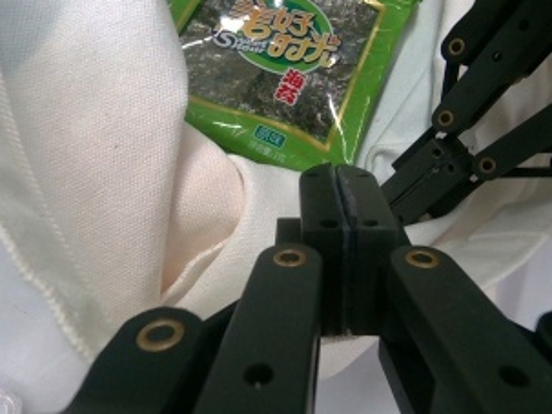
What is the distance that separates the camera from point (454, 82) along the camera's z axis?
0.132 metres

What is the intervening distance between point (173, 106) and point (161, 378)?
86 millimetres

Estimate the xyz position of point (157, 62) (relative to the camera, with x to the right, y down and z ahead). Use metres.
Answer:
(-0.035, -0.042, 0.119)

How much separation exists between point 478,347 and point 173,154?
97 mm

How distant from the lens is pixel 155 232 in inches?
4.58

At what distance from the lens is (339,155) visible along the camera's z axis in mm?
166

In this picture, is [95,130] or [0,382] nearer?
[95,130]

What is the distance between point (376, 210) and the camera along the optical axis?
0.088 metres

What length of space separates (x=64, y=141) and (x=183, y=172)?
0.034 meters

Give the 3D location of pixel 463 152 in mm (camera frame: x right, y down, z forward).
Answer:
(63, -18, 128)

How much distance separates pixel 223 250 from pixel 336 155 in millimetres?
68

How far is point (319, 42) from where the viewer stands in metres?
0.190

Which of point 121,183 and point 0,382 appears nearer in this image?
point 121,183

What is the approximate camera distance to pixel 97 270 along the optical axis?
0.359 ft

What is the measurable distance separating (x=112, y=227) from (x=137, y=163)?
0.019 metres

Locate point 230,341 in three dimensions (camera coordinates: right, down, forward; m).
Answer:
(-0.006, 0.019, 0.057)

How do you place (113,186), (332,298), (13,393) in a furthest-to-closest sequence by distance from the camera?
(13,393) → (113,186) → (332,298)

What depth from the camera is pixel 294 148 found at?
16.5 cm

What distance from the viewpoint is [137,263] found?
0.113 m

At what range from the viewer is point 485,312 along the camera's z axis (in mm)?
59

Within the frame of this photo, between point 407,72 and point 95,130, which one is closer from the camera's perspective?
point 95,130

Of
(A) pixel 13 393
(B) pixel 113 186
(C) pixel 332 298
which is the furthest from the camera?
(A) pixel 13 393

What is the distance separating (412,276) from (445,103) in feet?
0.260
